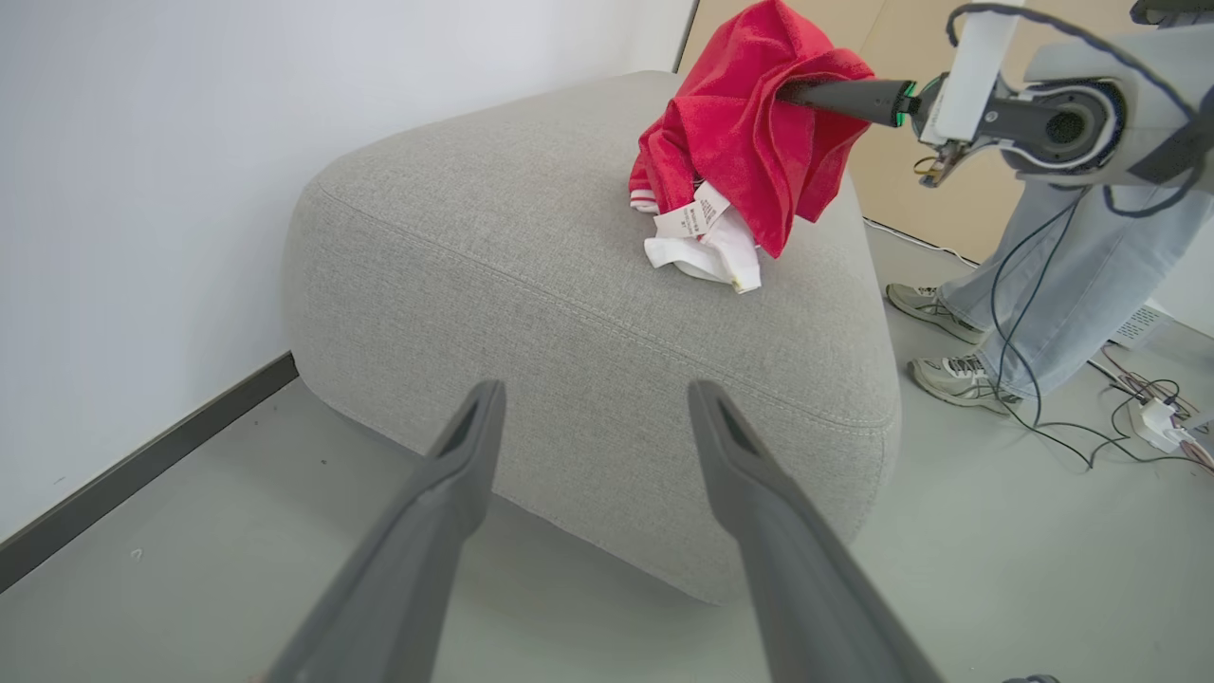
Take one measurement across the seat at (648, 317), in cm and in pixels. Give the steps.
Physical size ~ 49.5 cm
Edges: (342, 158), (899, 448)
Size in pixels = sqrt((899 - 342)**2 + (448 - 158)**2) = 628 px
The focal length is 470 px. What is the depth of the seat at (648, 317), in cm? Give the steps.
Depth = focal length * physical size / size in pixels = 470 * 49.5 / 628 = 37.0 cm
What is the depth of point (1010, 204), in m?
1.460
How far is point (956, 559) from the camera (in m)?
0.658
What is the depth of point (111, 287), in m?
0.367
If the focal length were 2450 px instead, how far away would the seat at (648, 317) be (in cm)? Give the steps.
Depth = focal length * physical size / size in pixels = 2450 * 49.5 / 628 = 193.1 cm
